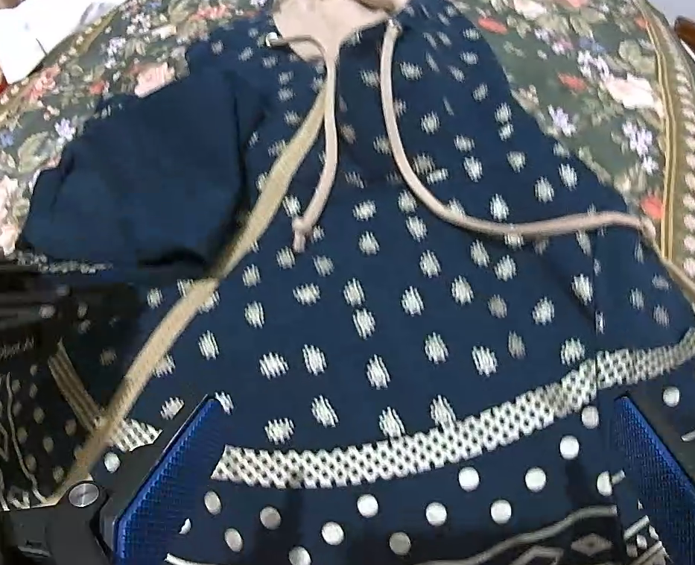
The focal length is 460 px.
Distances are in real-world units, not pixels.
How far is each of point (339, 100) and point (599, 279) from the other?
177 mm

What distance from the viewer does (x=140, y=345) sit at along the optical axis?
223 millimetres

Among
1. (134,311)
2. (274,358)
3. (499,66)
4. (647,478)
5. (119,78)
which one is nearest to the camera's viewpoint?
(647,478)

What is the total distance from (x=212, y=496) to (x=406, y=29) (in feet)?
0.903

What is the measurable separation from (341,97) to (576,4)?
31.3 centimetres

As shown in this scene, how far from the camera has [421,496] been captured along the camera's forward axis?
0.168m

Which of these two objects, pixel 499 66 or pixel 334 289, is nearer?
pixel 334 289

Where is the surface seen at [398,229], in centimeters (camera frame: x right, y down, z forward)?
(2.7, -2.8, 23.8)

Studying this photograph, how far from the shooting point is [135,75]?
377 mm

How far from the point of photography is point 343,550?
159 mm

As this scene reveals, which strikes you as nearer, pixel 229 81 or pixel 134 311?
pixel 134 311

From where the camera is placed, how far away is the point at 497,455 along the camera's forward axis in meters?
0.169

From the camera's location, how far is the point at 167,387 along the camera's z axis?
206 millimetres

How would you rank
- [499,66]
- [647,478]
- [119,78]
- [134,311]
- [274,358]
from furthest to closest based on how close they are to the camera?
[119,78] → [499,66] → [134,311] → [274,358] → [647,478]

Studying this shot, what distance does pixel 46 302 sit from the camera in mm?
159

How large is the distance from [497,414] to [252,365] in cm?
11.1

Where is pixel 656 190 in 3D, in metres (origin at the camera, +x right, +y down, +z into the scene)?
(0.212, -0.063, 0.260)

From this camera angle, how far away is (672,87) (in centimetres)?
30.0

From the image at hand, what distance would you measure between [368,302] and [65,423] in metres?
0.176

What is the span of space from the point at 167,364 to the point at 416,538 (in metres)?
0.140

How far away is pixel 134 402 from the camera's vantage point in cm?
20.3

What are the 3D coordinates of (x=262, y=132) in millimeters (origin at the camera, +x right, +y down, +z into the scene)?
(-57, -96, 284)

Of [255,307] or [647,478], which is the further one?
[255,307]
